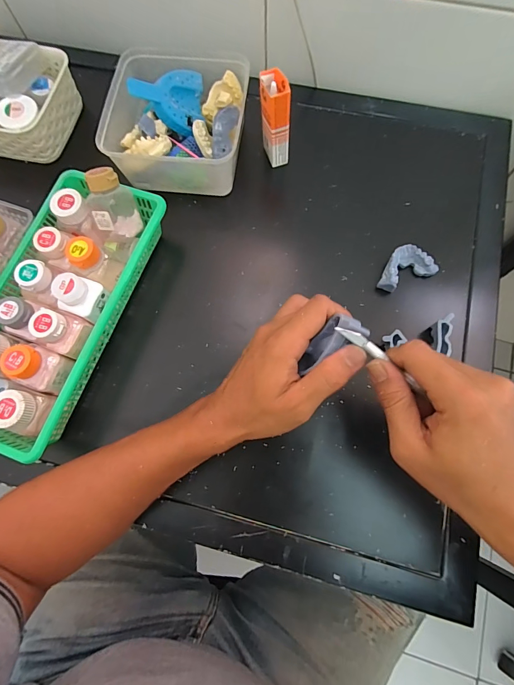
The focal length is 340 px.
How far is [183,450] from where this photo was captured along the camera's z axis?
28.9cm

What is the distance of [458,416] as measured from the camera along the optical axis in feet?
0.714

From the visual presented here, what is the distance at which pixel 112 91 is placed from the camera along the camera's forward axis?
1.355ft

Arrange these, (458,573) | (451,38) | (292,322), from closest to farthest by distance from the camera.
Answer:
(292,322)
(458,573)
(451,38)

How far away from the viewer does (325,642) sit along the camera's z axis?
417 mm

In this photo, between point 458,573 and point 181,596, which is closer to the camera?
point 458,573

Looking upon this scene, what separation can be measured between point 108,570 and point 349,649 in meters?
0.309

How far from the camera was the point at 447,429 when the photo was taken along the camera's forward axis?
22.1 centimetres

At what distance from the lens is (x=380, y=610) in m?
0.432

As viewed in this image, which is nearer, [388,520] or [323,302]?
[323,302]

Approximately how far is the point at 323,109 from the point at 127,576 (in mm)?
677

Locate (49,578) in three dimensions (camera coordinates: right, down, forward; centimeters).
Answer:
(-18.0, 20.4, 29.8)

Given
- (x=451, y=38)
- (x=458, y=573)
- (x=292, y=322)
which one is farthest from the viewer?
(x=451, y=38)

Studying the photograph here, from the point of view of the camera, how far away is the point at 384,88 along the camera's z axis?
47.3 centimetres

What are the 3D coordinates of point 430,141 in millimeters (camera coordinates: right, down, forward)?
(232, -271, 462)

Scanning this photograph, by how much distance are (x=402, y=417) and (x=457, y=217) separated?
314 mm

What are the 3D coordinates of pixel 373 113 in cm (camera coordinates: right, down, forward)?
(16.2, -31.8, 47.7)

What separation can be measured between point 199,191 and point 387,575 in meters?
0.471

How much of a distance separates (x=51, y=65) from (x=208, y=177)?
0.926 ft

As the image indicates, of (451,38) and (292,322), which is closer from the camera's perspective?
(292,322)

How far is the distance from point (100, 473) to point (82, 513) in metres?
0.032

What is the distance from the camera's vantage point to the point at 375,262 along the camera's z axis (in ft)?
1.368

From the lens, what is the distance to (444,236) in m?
0.423
